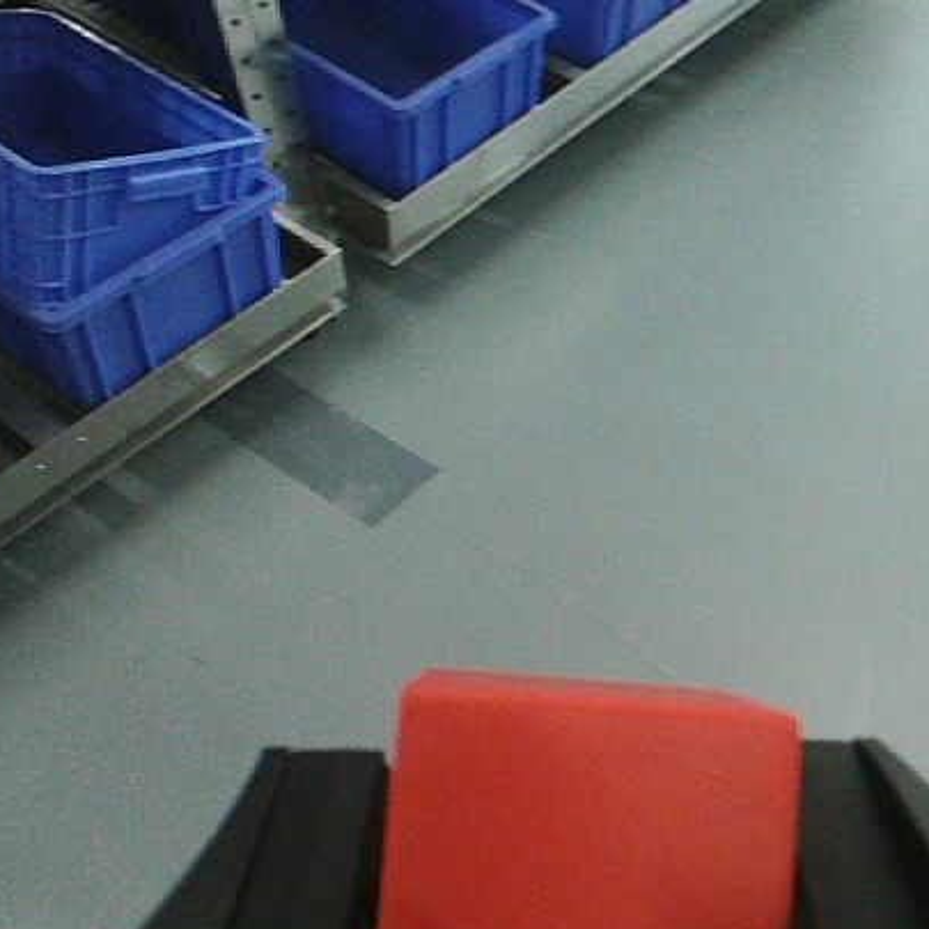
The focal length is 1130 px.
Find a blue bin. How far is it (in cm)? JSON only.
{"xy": [400, 63], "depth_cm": 181.9}
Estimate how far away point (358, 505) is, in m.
1.502
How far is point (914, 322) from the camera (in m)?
1.690
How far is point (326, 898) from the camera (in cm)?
10.3
